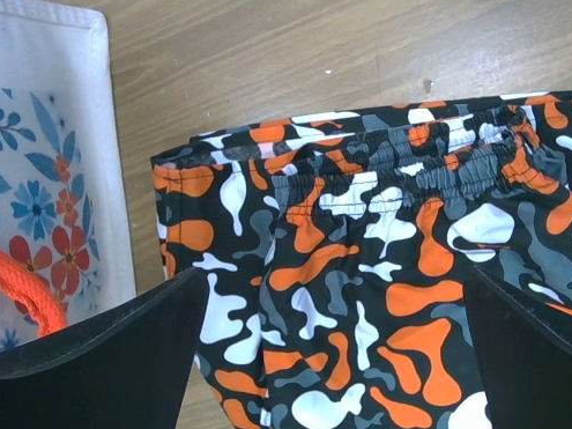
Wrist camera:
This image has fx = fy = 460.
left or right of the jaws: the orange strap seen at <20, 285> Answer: Left
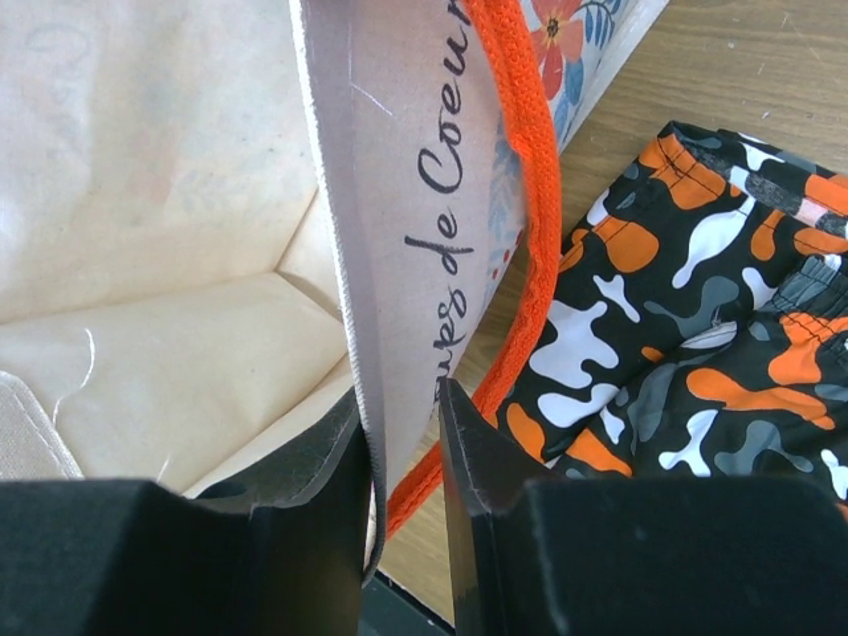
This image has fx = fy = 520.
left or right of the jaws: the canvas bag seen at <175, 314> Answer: Left
